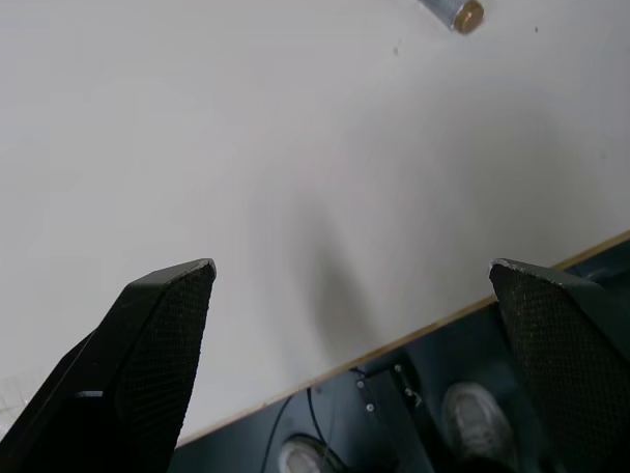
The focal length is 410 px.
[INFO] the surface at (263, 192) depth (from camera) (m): 0.18
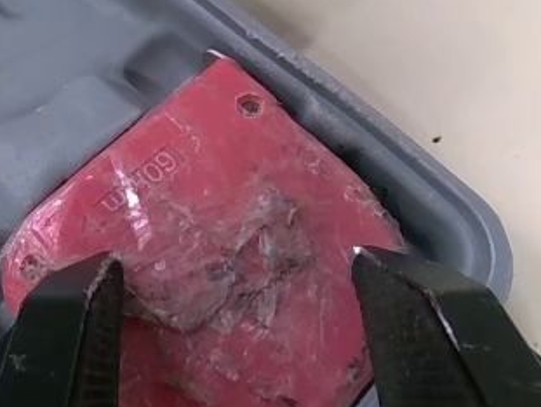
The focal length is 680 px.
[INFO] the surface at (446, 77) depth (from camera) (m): 0.14
